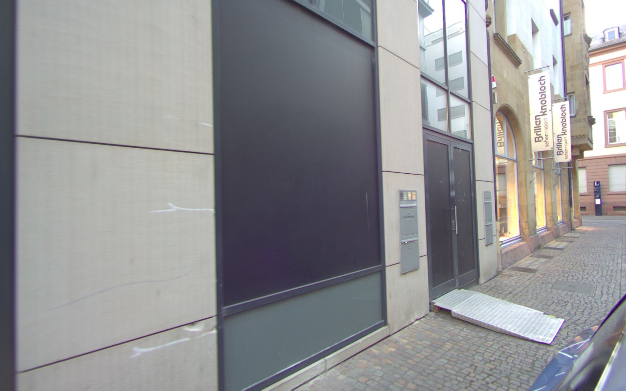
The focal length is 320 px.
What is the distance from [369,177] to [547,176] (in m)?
11.6

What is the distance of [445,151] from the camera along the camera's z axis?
4.80m

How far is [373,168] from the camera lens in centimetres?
345

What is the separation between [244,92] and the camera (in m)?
2.32

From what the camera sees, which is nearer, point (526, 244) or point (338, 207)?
point (338, 207)

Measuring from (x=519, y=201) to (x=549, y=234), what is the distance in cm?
282

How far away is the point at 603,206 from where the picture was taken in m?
26.7

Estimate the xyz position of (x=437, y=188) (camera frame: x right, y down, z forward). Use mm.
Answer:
(1790, -46, 4492)

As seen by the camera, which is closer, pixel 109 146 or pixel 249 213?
pixel 109 146

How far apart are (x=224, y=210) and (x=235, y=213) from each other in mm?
103

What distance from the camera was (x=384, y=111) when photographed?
143 inches

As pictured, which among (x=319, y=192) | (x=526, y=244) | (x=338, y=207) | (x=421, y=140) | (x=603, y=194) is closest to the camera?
(x=319, y=192)

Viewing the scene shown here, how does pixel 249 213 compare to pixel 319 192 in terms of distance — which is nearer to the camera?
pixel 249 213

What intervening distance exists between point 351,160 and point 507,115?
7.30 metres

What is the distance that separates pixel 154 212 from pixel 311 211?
1282 millimetres

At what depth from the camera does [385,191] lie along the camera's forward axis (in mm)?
3547

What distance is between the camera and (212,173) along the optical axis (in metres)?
2.12

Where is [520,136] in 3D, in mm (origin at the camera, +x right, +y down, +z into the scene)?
(5890, -1482, 9025)

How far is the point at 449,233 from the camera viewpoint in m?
4.64

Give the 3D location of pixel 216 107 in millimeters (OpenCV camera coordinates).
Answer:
(-612, -540, 2138)

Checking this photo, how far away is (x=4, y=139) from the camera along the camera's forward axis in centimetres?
141

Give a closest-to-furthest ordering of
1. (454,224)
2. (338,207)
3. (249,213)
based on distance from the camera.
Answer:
(249,213)
(338,207)
(454,224)

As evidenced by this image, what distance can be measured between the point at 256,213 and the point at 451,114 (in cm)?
397
